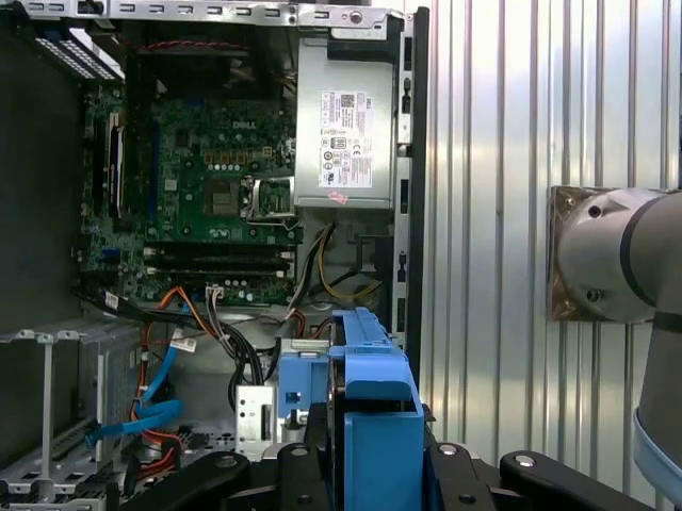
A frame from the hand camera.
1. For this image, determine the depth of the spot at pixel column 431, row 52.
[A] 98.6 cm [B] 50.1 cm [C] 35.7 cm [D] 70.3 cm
B
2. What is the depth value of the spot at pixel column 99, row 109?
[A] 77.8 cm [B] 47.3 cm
B
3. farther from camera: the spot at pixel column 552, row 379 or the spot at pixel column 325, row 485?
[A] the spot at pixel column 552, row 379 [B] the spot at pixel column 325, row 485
A
